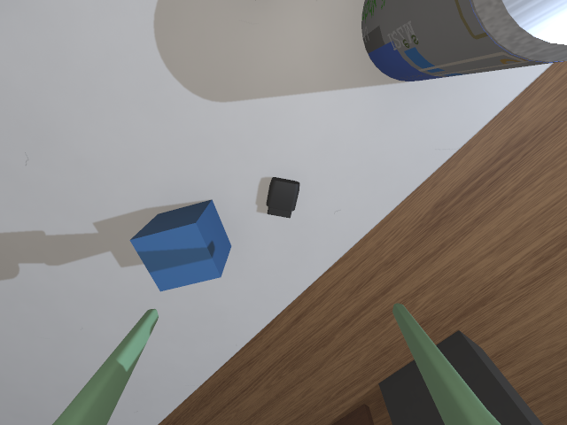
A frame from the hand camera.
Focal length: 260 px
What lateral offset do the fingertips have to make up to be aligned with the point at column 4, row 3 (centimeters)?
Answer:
17.0 cm left.
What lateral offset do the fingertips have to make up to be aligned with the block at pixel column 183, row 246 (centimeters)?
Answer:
6.6 cm left.
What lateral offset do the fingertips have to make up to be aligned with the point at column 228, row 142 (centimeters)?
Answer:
3.7 cm left.
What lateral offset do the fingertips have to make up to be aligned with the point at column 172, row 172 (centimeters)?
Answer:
8.4 cm left.
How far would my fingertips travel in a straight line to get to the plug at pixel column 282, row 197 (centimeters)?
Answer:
10.6 cm.
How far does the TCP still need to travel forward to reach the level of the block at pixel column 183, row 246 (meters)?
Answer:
0.071 m.
